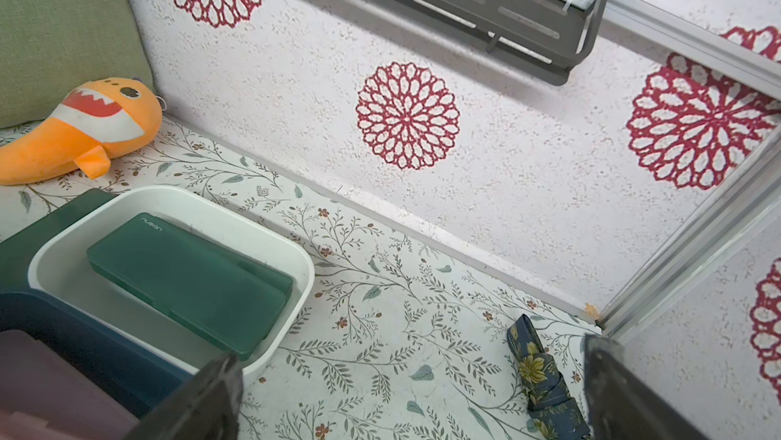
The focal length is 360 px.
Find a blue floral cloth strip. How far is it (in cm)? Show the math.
Position in the image: (547, 390)
Opposite edges: (531, 418), (575, 399)
Size in pixels = √((575 − 531)² + (418 − 399)²) = 48 px
Actual size ≈ 5.6 cm
Depth = focal length × actual size ÷ size in pixels = 360 × 5.6 ÷ 48 = 42.0 cm
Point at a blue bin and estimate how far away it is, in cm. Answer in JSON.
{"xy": [72, 334], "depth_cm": 32.5}
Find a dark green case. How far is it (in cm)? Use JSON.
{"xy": [188, 278], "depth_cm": 38.6}
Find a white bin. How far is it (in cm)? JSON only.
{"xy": [182, 198], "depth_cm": 46.1}
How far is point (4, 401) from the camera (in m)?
0.290
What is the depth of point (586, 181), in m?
0.548
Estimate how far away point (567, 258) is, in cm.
61.9
